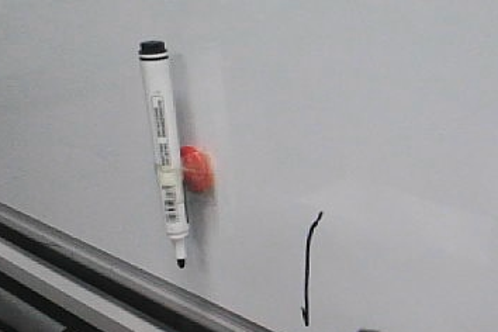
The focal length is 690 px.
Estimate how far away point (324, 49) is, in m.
0.33
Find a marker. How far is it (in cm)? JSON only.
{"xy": [152, 52], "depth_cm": 37.7}
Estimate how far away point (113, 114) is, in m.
0.45
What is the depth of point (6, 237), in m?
0.63
